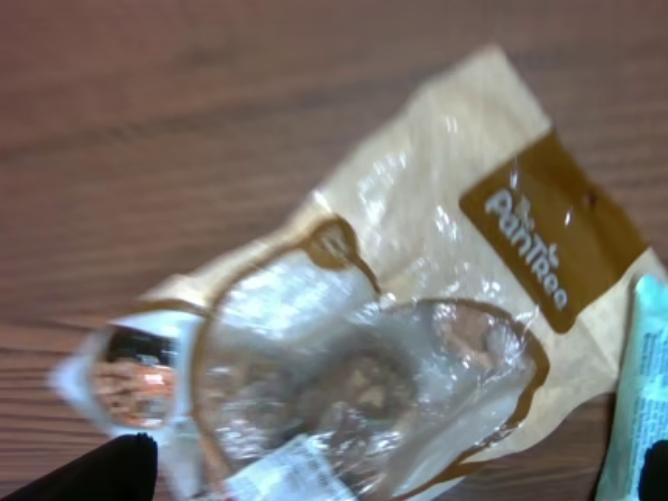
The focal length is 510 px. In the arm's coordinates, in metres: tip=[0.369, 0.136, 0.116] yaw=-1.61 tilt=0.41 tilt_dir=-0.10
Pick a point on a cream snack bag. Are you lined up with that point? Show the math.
Cream snack bag: at (386, 344)
Spot straight below the gripper: (394, 361)
Gap right in the image ≈ -0.003 m
Gap up in the image ≈ 0.007 m
Image right, in the arm's axes = (cos(yaw), sin(yaw)) = (cos(-1.61), sin(-1.61)) = (-0.039, -0.999)
Image up, in the arm's axes = (-sin(yaw), cos(yaw)) = (0.999, -0.039)
Move = gap right * image right + gap up * image up = -0.003 * (-0.039, -0.999) + 0.007 * (0.999, -0.039) = (0.007, 0.003) m
Target = tip + move = (0.369, 0.136) + (0.007, 0.003) = (0.376, 0.139) m
Length of the move = sqrt(0.007^2 + 0.003^2) = 0.008 m
Lined up (within 0.02 m)? 0.008 < 0.02, so yes
